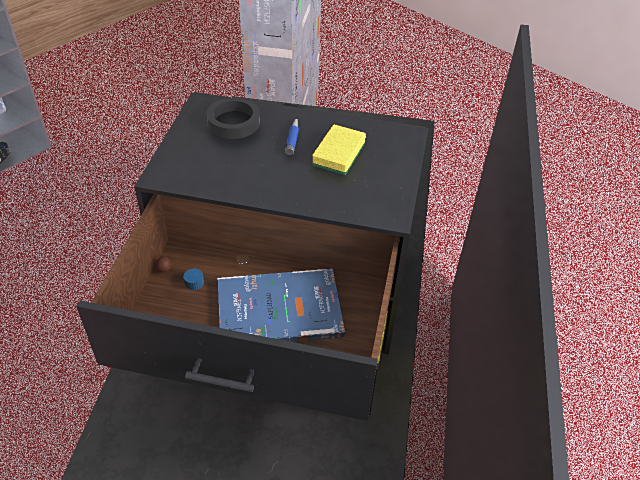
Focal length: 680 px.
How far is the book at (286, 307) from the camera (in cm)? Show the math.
Actual size ≈ 20.8 cm
Edge pixels: (219, 313), (338, 303)
Apparent size = √((338 − 219)² + (313 − 303)²) = 119 px
Distance = focal length × actual size / apparent size = 680 × 20.8 / 119 = 118.9 cm
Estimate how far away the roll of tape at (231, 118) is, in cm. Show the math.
Actual size ≈ 9.8 cm
Edge pixels: (207, 118), (259, 118)
Apparent size = 259 − 207 = 52 px
Distance = focal length × actual size / apparent size = 680 × 9.8 / 52 = 128.2 cm
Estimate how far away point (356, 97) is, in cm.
323.6
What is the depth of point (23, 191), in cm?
272.4
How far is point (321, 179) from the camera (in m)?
1.210
